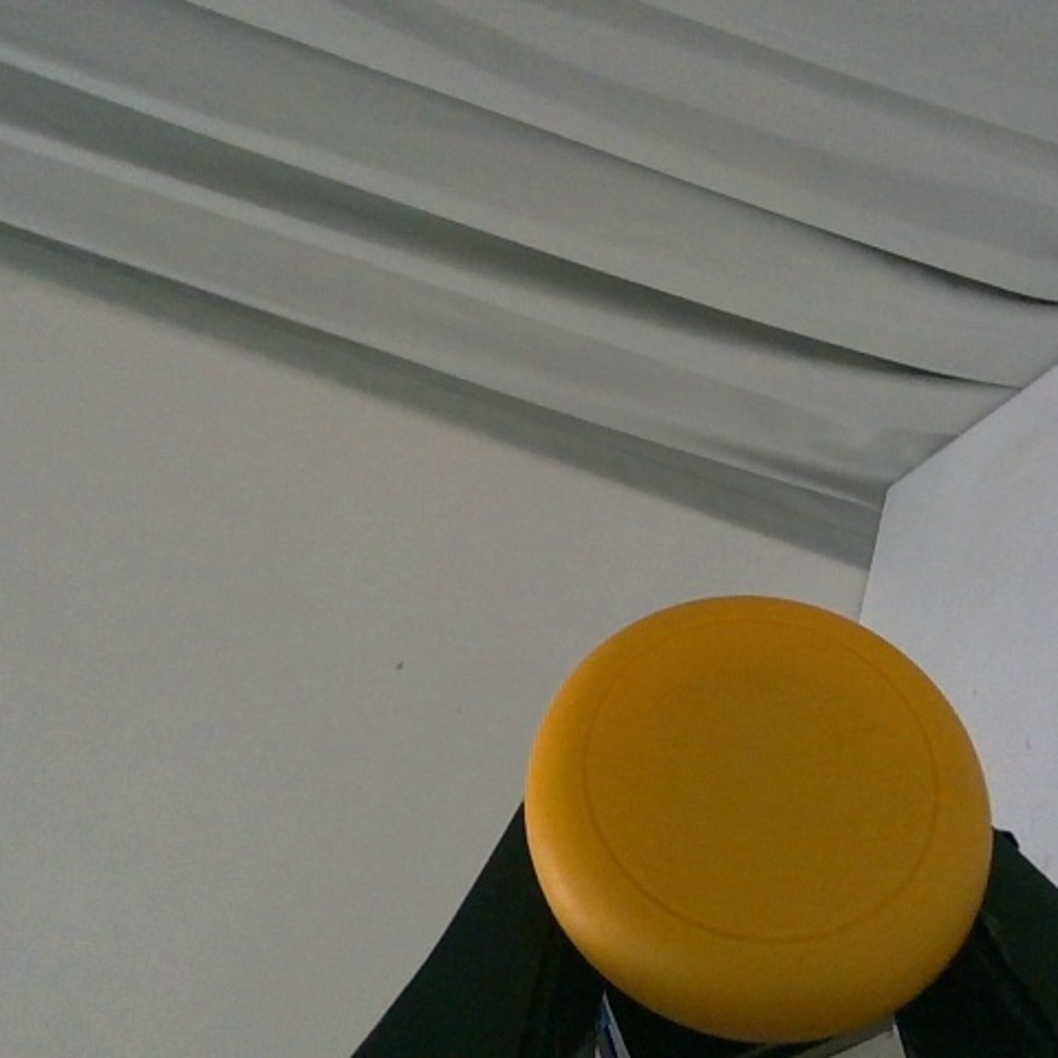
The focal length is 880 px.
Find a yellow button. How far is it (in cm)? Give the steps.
Location: (759, 827)
Edge pixels: (527, 819), (988, 819)
Span in pixels = 988 − 527 = 461 px
Actual span ≈ 3.6 cm
Distance from the camera = focal length × actual span ÷ span in pixels = 880 × 3.6 ÷ 461 = 6.9 cm
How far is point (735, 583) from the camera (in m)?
0.891
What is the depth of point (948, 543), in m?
0.732
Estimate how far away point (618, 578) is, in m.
0.877
